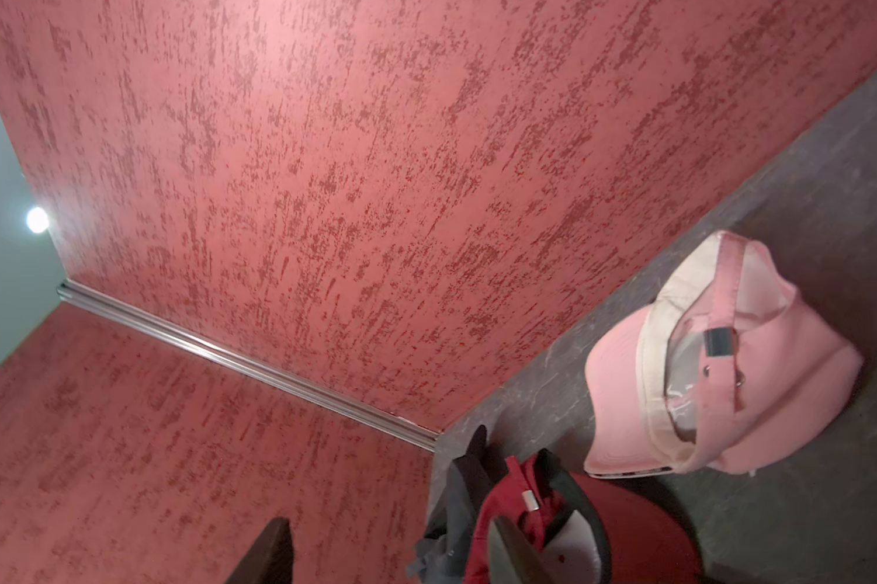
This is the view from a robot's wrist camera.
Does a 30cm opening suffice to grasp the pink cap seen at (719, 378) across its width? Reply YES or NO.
YES
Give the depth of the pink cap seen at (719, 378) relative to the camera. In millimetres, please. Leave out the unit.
291
